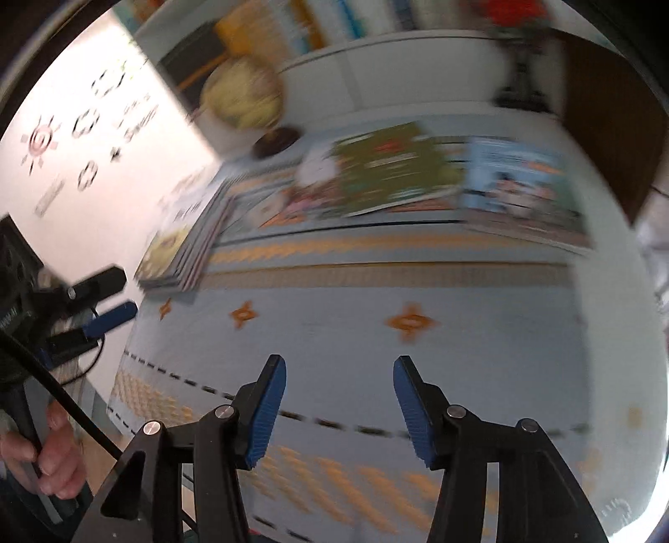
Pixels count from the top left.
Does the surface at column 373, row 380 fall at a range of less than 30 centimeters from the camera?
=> yes
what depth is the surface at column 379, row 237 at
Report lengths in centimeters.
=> The depth is 29.2 centimeters.
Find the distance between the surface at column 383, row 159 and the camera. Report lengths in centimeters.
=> About 35.4 centimeters from the camera.
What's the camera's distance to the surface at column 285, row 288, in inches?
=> Its depth is about 11.9 inches.
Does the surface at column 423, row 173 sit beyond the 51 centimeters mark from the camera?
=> no
